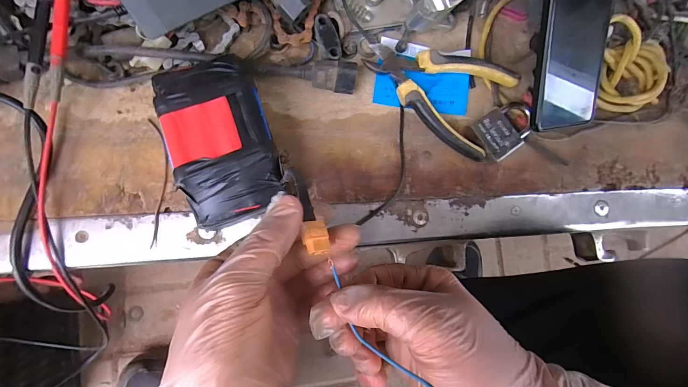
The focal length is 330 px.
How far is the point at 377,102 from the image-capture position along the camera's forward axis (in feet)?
1.097

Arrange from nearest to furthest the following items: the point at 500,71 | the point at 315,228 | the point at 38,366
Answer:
the point at 315,228 → the point at 500,71 → the point at 38,366

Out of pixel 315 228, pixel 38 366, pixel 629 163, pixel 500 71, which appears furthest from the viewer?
pixel 38 366

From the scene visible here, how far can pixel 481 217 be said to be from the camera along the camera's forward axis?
33.1 centimetres

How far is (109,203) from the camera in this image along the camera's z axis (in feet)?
0.935

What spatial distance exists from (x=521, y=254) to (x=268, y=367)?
643 millimetres

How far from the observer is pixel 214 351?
15.0 cm

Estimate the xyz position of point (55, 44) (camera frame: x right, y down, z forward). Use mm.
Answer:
(-228, -117, 260)

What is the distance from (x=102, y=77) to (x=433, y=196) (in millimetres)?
329

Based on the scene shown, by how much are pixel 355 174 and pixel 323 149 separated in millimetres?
40

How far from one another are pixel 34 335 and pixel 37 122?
13.92 inches

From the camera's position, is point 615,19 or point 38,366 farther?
point 38,366

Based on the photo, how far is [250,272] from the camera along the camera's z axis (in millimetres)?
166

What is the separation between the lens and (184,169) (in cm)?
23.9

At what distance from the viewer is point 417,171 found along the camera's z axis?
0.327 m

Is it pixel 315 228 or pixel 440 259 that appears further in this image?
pixel 440 259

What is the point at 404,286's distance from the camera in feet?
0.659

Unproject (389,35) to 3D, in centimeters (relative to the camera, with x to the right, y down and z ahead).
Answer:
(4.7, -16.6, 34.7)

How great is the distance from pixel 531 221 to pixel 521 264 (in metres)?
0.384

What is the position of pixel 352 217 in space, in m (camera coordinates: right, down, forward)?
(0.008, 0.023, 0.314)

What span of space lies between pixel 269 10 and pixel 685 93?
1.556ft

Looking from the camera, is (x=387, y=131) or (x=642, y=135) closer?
(x=387, y=131)

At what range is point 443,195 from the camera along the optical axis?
1.076 feet
